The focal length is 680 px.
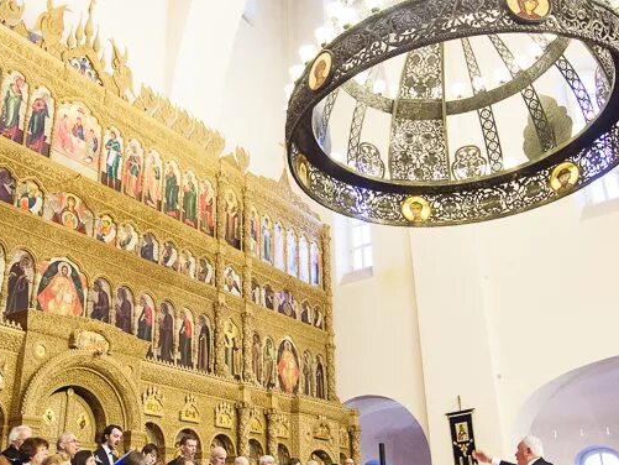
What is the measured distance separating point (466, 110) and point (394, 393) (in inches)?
381

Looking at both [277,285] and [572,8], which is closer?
[572,8]

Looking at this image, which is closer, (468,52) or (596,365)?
(468,52)

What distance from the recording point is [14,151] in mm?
10059

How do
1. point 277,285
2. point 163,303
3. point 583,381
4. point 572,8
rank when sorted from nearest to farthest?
point 572,8
point 163,303
point 277,285
point 583,381

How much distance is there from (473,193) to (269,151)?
12.1 meters

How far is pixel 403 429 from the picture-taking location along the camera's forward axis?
2226 cm

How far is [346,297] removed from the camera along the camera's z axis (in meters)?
17.5

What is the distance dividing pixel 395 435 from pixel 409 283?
8097 millimetres

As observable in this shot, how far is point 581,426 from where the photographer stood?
20.3 meters

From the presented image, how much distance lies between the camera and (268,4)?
21131mm

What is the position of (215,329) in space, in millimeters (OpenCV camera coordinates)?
(-1814, 1876, 12920)

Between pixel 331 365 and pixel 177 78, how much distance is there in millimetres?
7398

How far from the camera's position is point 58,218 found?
10.5 m

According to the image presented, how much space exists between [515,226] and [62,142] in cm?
962

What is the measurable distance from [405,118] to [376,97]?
1.50ft

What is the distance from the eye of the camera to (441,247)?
15.7 m

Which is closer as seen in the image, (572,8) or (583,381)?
(572,8)

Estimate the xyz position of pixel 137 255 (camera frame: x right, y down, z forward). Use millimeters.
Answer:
(-2979, 407, 11666)

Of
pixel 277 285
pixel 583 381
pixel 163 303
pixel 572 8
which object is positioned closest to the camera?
pixel 572 8

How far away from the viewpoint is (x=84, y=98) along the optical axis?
11.6 m

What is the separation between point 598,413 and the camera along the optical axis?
19.9 metres

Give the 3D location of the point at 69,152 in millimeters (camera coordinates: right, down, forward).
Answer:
(-3902, -1280, 11034)
